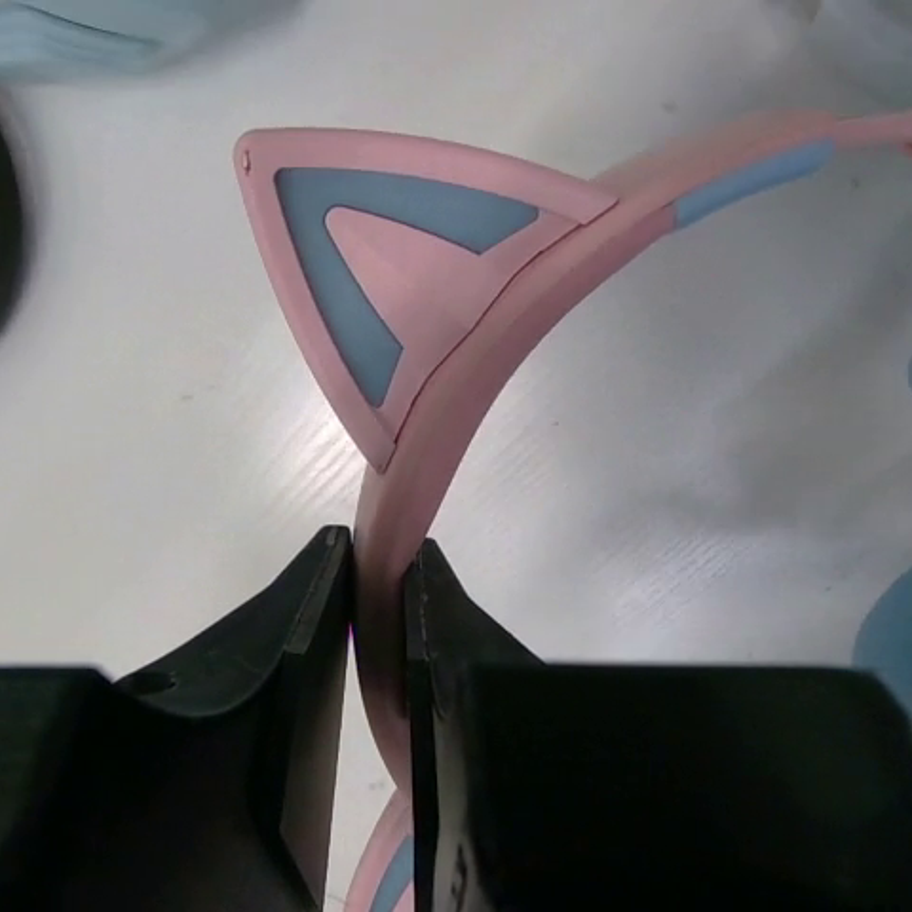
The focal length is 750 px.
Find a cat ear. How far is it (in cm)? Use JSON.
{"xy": [392, 238], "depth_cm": 11.3}
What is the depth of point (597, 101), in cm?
24.1
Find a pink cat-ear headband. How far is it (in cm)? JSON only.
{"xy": [426, 261], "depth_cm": 11.4}
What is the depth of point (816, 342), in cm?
24.7
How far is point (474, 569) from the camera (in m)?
0.30
